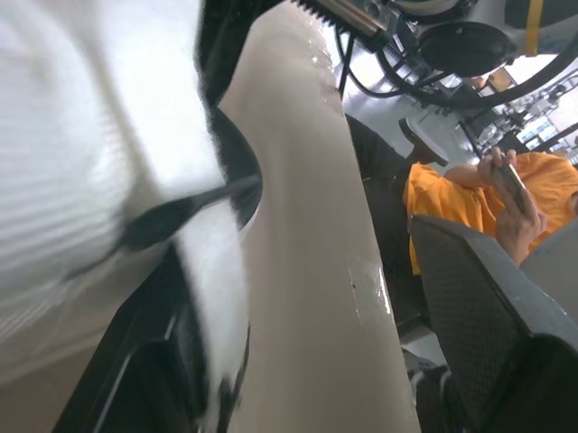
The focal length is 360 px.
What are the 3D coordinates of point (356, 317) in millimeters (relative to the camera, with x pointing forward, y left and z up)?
(154, -29, -45)

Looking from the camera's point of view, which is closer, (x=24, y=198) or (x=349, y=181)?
(x=24, y=198)

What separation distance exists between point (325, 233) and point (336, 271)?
22mm

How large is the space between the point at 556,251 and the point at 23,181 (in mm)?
231

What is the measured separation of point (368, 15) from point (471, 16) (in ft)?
0.502

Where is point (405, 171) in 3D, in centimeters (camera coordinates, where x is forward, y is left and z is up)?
(104.4, -33.9, 12.5)

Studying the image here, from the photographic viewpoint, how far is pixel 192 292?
64 millimetres

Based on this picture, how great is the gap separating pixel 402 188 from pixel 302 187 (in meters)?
0.884

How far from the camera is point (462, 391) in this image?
7.1cm

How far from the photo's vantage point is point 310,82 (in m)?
0.275

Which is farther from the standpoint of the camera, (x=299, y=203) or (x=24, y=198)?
(x=299, y=203)

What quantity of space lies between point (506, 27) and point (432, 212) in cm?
79.7

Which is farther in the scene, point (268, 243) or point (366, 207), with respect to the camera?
point (366, 207)

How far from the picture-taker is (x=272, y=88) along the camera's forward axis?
237 mm

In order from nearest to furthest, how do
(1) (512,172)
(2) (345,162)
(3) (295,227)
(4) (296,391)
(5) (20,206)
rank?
(5) (20,206) → (4) (296,391) → (3) (295,227) → (2) (345,162) → (1) (512,172)

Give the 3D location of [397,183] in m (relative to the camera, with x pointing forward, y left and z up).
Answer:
(1.026, -0.312, 0.089)

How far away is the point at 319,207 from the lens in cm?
18.8

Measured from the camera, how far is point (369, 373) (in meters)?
0.141

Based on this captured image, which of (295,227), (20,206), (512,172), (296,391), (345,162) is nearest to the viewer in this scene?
(20,206)

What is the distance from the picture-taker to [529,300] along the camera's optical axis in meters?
0.062

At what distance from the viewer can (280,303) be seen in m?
0.135

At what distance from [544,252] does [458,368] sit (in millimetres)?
159

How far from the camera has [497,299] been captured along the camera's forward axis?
0.207ft
